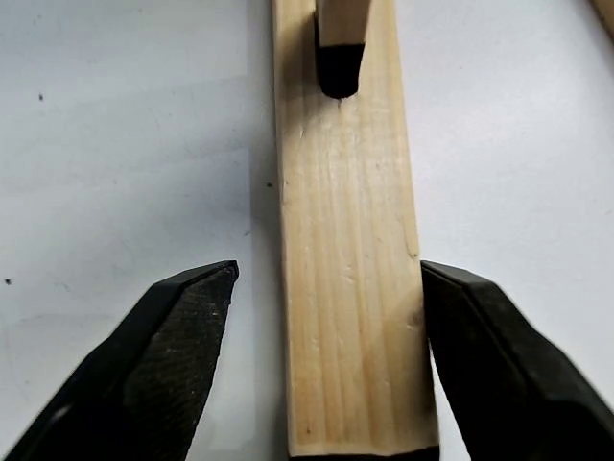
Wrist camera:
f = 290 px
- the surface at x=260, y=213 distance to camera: 11.1 cm
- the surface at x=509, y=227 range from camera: 11.6 cm
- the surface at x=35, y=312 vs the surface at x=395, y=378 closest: The surface at x=395, y=378
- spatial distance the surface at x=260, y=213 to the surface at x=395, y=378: 7.3 cm
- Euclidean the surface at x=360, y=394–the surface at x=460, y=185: 8.9 cm
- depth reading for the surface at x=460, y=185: 11.7 cm
